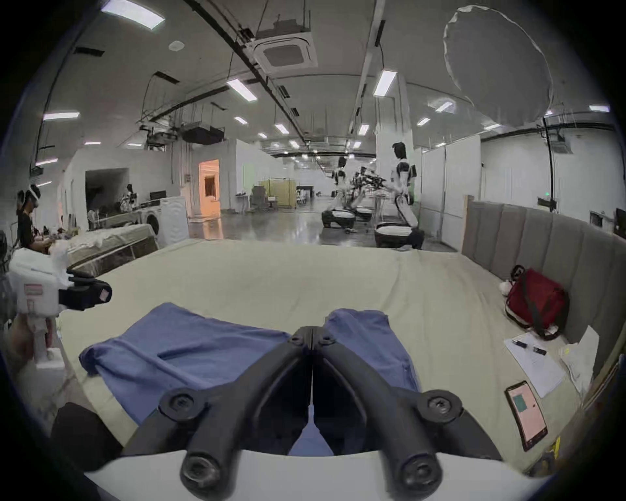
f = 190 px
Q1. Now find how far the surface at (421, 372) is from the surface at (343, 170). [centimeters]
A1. 382.4 cm

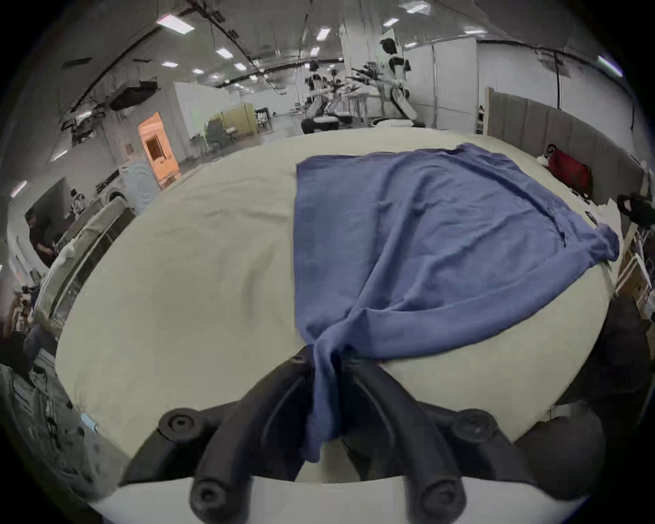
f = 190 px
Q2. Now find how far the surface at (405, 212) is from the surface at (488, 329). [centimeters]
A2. 15.8 cm

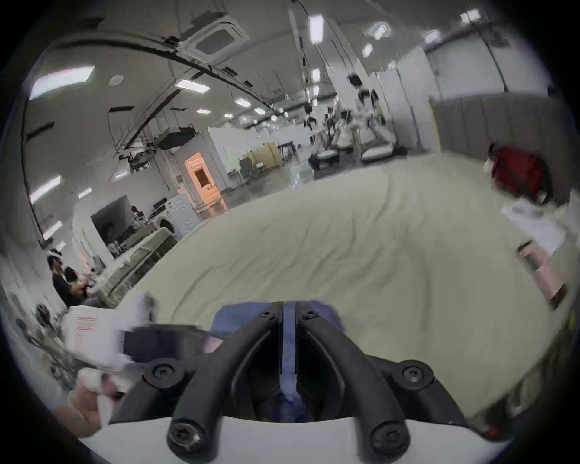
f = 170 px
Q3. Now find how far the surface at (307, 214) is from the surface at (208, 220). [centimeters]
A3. 101.4 cm

